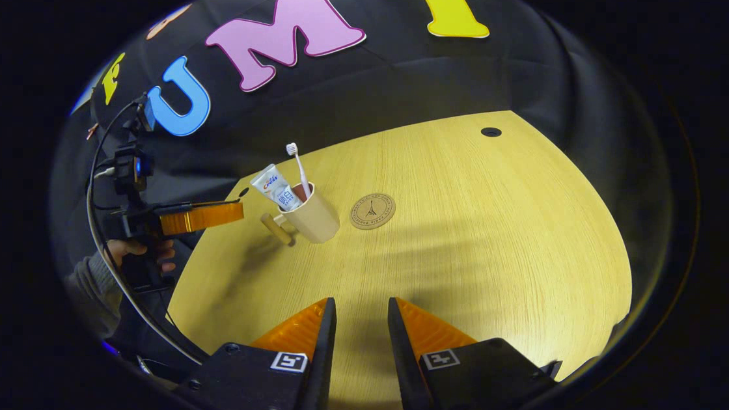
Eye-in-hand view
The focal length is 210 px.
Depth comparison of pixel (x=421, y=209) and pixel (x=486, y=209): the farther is pixel (x=421, y=209).
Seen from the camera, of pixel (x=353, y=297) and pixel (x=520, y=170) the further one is pixel (x=520, y=170).
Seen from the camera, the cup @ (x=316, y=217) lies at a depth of 35.8 cm.
